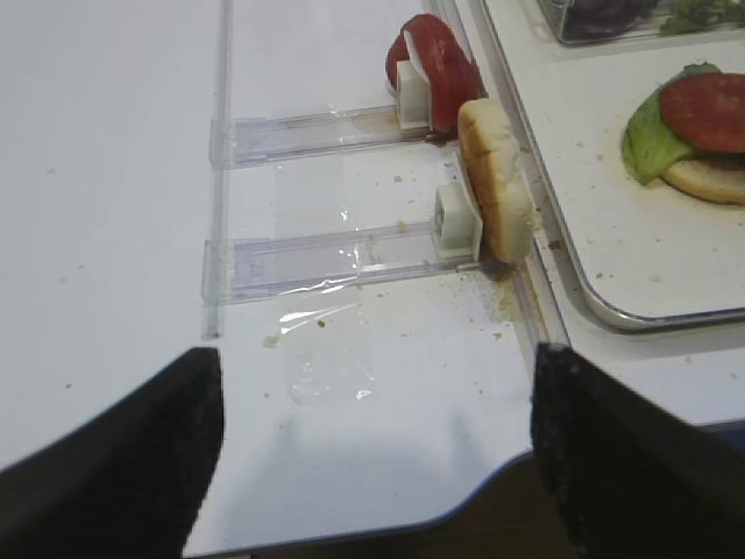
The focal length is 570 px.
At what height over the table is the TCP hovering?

about 15.9 centimeters

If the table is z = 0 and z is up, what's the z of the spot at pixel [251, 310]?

about 0.0 centimeters

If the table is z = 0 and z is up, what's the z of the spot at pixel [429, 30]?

about 5.9 centimeters

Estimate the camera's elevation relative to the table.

about 27.5 centimeters

